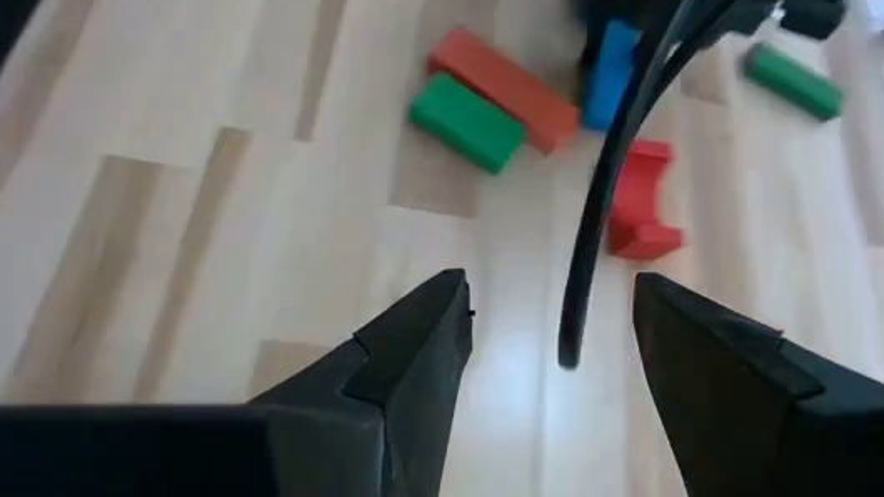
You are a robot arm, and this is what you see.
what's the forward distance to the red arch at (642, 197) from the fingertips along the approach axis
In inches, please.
around 7.5 inches

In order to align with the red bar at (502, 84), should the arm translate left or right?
left

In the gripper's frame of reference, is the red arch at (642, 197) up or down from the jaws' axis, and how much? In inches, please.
down by 2.0 inches

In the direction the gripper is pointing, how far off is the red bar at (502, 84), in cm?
around 21.5 centimetres

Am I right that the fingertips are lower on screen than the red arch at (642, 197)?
yep

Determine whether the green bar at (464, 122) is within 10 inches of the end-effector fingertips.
yep

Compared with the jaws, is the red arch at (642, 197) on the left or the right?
right

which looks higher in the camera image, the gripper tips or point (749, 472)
the gripper tips

